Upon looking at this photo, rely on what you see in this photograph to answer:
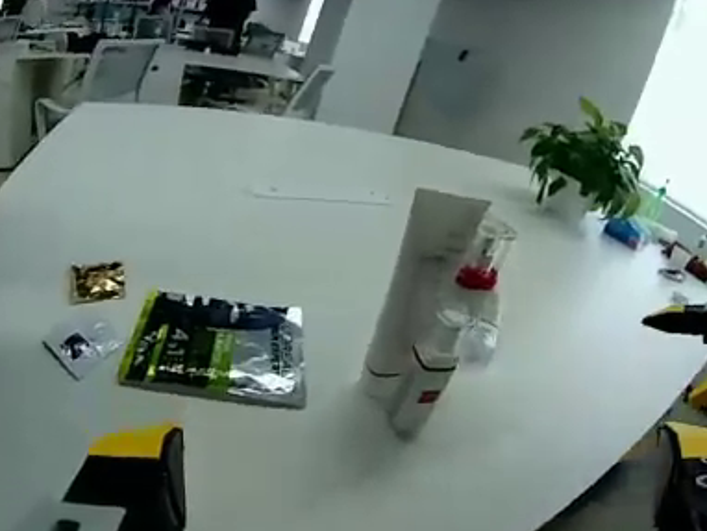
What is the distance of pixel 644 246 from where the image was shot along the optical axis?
1117 millimetres

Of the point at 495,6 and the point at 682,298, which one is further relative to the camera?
the point at 495,6

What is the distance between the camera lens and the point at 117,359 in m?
0.284

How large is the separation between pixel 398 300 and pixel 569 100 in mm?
2891

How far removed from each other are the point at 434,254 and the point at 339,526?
197mm

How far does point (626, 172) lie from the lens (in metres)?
0.861

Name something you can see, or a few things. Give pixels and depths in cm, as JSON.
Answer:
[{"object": "pump bottle", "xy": [480, 296], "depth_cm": 29.2}, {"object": "potted plant", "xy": [585, 169], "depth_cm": 90.6}, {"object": "green foil packet", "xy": [215, 350], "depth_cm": 32.5}, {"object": "small bottle", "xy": [424, 370], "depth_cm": 25.8}, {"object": "gold sachet", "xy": [99, 284], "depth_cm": 34.7}, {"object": "tube", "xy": [409, 289], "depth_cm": 26.9}]

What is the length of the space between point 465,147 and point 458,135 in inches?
5.93

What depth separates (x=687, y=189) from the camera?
1723 mm

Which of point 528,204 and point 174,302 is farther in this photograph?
point 528,204

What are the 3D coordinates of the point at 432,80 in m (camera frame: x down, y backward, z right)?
(-1.908, -3.657, 0.755)

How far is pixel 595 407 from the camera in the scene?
36.6 cm

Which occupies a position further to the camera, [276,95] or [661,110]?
[276,95]

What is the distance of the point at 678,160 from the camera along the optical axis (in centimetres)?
175.7

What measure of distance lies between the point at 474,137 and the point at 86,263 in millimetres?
3367

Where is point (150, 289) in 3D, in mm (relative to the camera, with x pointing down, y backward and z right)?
(26, -369, -213)

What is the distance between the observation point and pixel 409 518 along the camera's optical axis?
23.3 centimetres

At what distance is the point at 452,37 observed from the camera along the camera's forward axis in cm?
339.1
